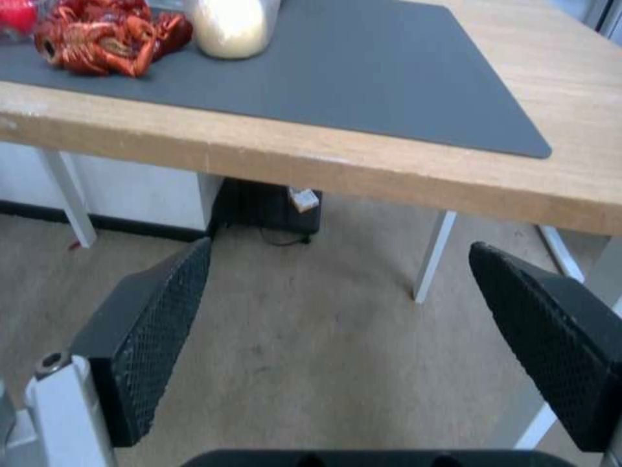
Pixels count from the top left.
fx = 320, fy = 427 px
From the lens, the spot at (108,329) is about 7.0 cm away.
The distance from the spot at (341,216) to the spot at (208,19) is 109.2 cm.
The distance from the camera to the spot at (236,432) is 79.8 cm.
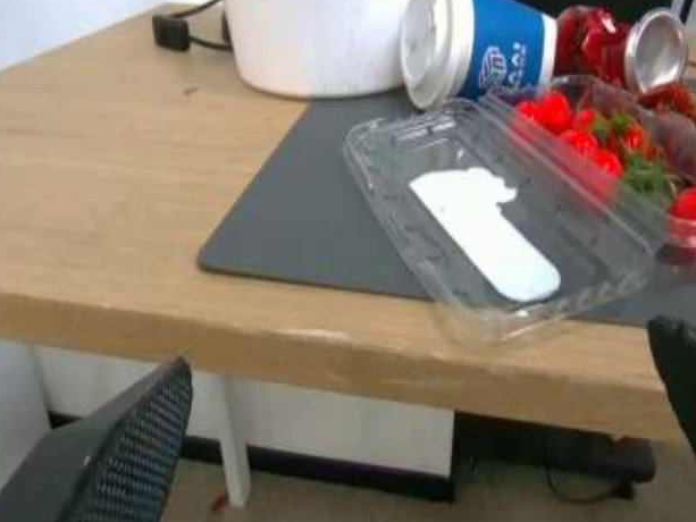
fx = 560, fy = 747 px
From the lens, the spot at (677,516) is about 106.2 cm away.
The distance from the spot at (336,185) to the spot at (677,516) is 107.4 cm.
The distance from the camera to the spot at (336,185) is 34.8 cm.
